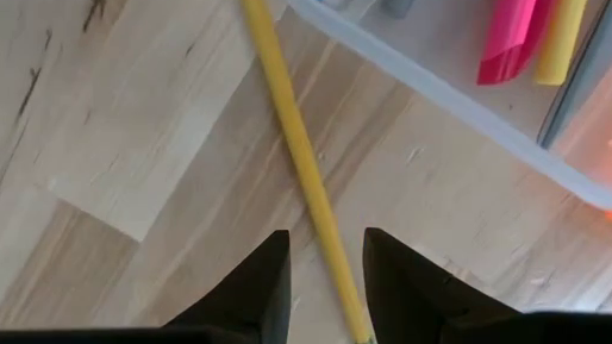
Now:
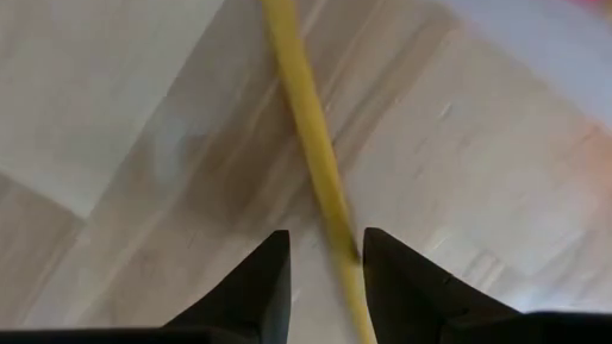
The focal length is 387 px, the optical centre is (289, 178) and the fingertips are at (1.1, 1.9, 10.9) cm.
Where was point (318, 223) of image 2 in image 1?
[315, 243]
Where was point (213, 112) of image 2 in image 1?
[234, 160]
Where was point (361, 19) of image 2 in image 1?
[343, 89]
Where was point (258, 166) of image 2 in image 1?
[268, 200]
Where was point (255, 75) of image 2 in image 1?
[265, 132]
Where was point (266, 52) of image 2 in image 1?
[272, 116]
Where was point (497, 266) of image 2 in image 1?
[461, 274]
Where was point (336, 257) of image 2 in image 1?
[331, 271]
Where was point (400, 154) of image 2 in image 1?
[378, 188]
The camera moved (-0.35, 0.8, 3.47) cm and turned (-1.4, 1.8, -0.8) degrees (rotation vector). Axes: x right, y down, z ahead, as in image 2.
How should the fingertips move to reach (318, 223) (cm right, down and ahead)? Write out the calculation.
Same point in image 1: (315, 243)
Lens distortion: small
Without the rotation = (315, 243) rotated by (1.4, -1.8, 0.8) degrees = (302, 233)
Parallax in x = 302 - 318 = -16 px
Pixels from centre = 302 - 289 = 13 px
Depth = (focal length × move right - pixels from centre × move ahead) / parallax = (387 × (-0.35) - 13 × 3.47) / (-16) = (-135.45 - 45.11) / (-16) = -180.56 / (-16) = 11.3 cm
Right of the camera = (x - centre x) × depth / focal length = (318 - 289) × 11.3 / 387 = 0.8 cm
Down from the camera = (y - centre y) × depth / focal length = (223 - 178) × 11.3 / 387 = 1.3 cm
Offset = (right, down, depth) - fingertips = (0.8, 1.3, 11.3) - (1.1, 1.9, 10.9) = (-0.3, -0.6, 0.4) cm
Between the fingers? yes
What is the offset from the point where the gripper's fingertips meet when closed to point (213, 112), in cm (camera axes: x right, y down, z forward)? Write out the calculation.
Same point in image 1: (234, 160)
Lens distortion: small
Without the rotation = (234, 160) rotated by (1.4, -1.8, 0.8) degrees = (222, 150)
Parallax in y = 150 - 112 = 38 px
Pixels from centre = 150 - 178 = -28 px
Depth = (focal length × move down - pixels from centre × move ahead) / parallax = (387 × 0.8 - (-28) × 3.47) / 38 = (309.6 - (-97.16)) / 38 = 406.76 / 38 = 10.7 cm
Right of the camera = (x - centre x) × depth / focal length = (213 - 289) × 10.7 / 387 = -2.1 cm
Down from the camera = (y - centre y) × depth / focal length = (112 - 178) × 10.7 / 387 = -1.8 cm
Offset = (right, down, depth) - fingertips = (-2.1, -1.8, 10.7) - (1.1, 1.9, 10.9) = (-3.2, -3.7, -0.2) cm
Between the fingers? no
